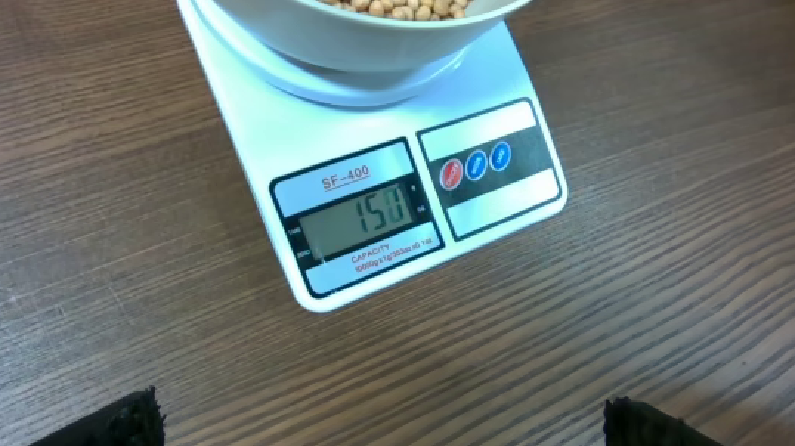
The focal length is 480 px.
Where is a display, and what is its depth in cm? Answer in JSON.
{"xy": [370, 214], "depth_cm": 21.8}
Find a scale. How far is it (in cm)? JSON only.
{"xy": [402, 169], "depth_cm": 22.3}
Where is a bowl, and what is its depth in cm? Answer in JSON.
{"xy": [346, 42], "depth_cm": 15.3}
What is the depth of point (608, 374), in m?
0.26
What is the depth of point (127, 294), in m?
0.20
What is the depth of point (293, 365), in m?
0.22
